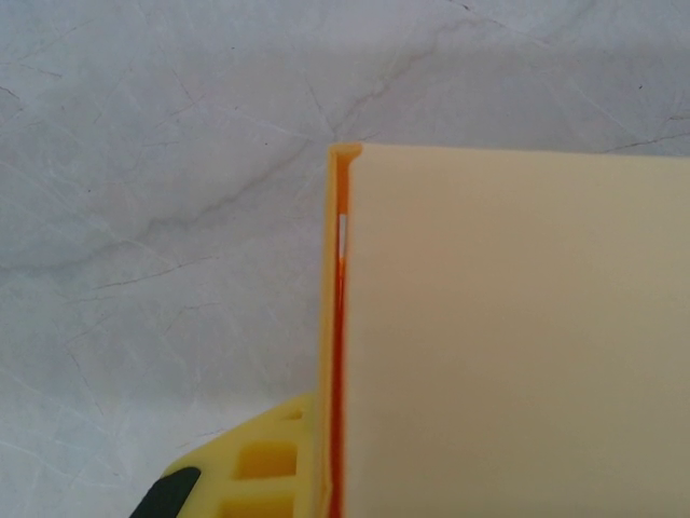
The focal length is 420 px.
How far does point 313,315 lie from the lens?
14.2 cm

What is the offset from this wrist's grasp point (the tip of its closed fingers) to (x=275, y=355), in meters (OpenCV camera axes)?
(-0.022, -0.004, 0.048)

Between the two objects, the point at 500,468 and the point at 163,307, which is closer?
the point at 500,468

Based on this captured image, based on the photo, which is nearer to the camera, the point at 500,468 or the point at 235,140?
the point at 500,468

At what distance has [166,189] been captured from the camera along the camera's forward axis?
14.9 cm

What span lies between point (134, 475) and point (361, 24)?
0.576ft

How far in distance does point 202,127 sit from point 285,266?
5.9cm

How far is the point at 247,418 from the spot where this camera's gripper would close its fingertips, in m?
0.06

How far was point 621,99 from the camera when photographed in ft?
0.49

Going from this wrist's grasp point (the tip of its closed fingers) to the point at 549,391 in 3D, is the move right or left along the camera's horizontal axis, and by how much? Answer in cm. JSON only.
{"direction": "right", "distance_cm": 1.9}

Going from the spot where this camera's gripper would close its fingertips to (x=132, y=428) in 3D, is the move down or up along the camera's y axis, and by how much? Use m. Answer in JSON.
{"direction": "down", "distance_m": 0.021}

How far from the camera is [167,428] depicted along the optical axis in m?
0.14

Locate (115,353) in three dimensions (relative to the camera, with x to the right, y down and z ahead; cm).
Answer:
(-7.5, 3.1, 14.2)

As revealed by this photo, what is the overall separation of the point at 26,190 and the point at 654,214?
18.1 cm

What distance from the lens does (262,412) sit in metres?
0.14

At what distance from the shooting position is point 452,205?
0.04m

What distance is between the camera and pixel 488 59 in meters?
0.15

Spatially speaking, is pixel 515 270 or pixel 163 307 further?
pixel 163 307

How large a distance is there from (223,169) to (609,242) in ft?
0.43

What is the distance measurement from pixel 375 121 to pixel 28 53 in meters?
0.13

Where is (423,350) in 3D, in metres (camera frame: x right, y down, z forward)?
(0.008, 0.009, 0.040)

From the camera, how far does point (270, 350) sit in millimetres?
141

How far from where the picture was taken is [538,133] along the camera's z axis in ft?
0.49

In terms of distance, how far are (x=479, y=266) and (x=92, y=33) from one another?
178mm

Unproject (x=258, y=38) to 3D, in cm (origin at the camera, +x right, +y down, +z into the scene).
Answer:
(-3.0, -8.2, 15.6)
